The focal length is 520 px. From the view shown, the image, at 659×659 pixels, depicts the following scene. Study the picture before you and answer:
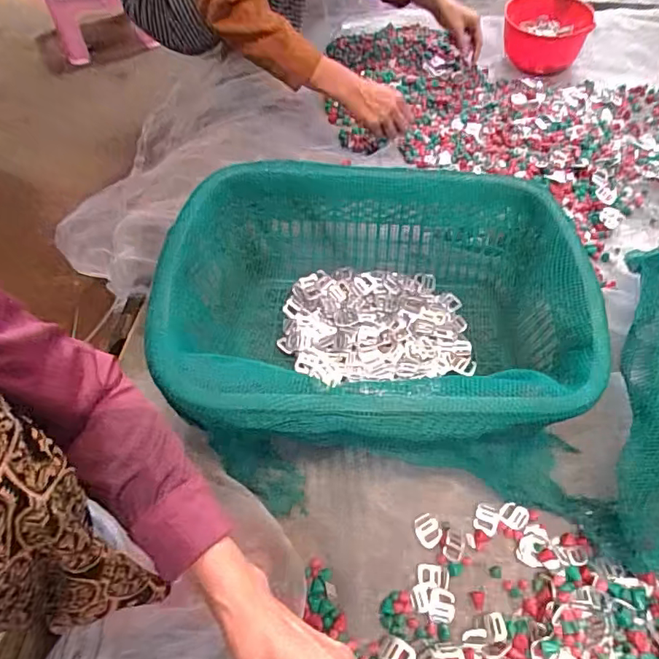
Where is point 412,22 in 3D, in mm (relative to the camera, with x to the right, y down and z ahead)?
(203, -719, 1227)

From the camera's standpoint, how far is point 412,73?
3.716 feet

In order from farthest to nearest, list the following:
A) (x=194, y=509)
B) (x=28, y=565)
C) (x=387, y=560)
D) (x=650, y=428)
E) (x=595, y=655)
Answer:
1. (x=387, y=560)
2. (x=650, y=428)
3. (x=595, y=655)
4. (x=194, y=509)
5. (x=28, y=565)

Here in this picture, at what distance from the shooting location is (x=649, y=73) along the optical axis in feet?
3.983

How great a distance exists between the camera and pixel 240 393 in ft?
1.548

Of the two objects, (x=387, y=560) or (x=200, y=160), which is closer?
(x=387, y=560)

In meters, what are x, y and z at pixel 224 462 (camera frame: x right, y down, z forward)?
(-0.109, 0.145, 0.567)

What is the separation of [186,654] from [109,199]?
0.715 m

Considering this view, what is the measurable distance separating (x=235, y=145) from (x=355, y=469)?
2.073ft

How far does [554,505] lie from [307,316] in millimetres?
389

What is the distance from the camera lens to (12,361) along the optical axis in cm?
29.7

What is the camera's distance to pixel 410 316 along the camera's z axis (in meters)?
0.708

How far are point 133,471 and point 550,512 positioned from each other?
1.468 feet

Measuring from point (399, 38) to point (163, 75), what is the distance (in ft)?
1.828

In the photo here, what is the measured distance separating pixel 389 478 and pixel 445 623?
0.157 m

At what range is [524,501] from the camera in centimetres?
56.5

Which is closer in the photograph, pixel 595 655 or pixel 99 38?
pixel 595 655

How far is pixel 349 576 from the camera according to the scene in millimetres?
534

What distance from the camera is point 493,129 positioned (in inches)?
38.59

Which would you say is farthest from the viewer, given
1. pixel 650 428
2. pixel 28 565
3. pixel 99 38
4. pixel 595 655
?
pixel 99 38

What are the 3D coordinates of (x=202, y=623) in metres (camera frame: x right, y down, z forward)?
(-0.111, 0.263, 0.464)

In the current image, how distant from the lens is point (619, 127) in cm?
102.3
